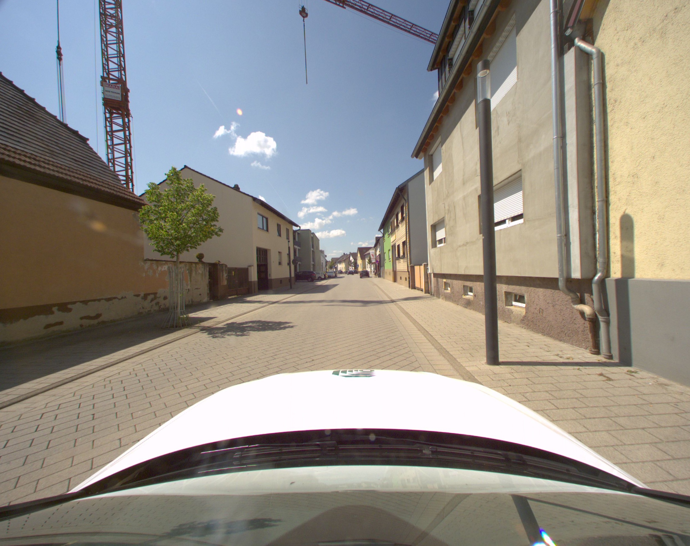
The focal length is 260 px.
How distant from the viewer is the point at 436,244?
1203 centimetres

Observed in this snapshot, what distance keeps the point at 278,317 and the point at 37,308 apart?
6.00 metres

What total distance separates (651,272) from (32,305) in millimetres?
12272

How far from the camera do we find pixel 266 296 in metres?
16.7

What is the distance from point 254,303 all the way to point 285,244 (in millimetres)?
15613

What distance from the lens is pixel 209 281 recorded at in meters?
14.7

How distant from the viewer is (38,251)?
669 centimetres

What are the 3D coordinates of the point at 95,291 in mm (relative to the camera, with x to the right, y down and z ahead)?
(-7968, 612, 8094)

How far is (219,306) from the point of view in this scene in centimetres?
1181

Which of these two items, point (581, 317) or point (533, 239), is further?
point (533, 239)

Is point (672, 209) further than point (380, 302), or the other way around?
point (380, 302)

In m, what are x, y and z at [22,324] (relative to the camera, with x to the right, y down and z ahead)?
(-8.01, 1.27, 6.32)

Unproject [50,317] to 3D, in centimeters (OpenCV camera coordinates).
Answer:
(-799, 122, 689)

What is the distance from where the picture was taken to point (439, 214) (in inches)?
423

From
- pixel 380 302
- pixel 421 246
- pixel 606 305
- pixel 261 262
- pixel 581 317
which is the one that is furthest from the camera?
pixel 261 262

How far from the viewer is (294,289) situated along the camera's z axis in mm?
22521

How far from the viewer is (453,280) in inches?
389

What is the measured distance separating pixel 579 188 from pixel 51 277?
39.6ft

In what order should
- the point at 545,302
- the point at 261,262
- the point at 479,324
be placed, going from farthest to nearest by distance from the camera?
the point at 261,262 → the point at 479,324 → the point at 545,302

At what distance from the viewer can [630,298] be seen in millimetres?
3377

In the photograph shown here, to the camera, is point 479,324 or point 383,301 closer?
point 479,324

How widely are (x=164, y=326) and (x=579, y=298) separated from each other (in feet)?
32.6

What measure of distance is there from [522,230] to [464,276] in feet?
11.3
